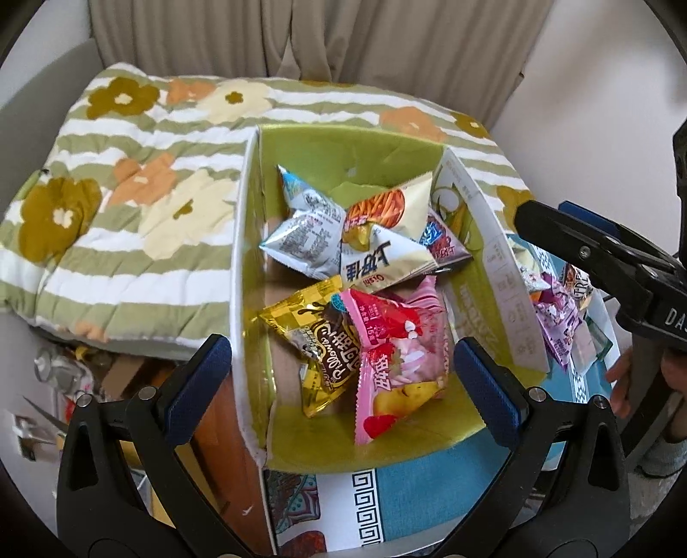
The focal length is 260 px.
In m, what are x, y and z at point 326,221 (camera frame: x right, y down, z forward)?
(-0.015, -0.040, 0.253)

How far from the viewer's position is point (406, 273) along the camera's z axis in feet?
0.695

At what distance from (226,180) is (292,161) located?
0.399m

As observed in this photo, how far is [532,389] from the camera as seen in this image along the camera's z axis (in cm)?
6.3

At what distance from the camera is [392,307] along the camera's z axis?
17.2cm

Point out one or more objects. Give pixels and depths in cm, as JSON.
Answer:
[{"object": "open green-lined cardboard box", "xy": [343, 145], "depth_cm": 29.2}, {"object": "floral green-striped quilt", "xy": [129, 202], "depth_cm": 48.5}, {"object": "gold chocolate bag", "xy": [317, 344], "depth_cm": 21.4}, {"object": "silver-blue bag", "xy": [300, 227], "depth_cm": 24.1}, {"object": "white chip bag", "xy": [386, 257], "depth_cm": 21.8}, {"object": "pink marshmallow bag", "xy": [399, 360], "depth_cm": 16.2}]

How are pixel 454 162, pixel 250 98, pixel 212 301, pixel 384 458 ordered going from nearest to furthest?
pixel 384 458, pixel 454 162, pixel 212 301, pixel 250 98

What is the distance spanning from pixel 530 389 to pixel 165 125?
39.09 inches

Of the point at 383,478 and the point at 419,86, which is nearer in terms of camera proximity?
the point at 383,478

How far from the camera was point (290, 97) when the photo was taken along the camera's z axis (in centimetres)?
84.5

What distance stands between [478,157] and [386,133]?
0.843m

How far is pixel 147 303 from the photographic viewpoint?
401 millimetres

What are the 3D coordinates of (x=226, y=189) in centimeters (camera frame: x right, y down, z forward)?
(-28.1, -17.7, 58.2)

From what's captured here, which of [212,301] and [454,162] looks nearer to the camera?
[454,162]

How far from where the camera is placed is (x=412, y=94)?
45.46 inches

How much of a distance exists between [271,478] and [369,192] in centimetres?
36.1

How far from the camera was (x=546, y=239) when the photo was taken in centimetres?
9.2

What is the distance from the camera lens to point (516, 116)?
100.4 centimetres
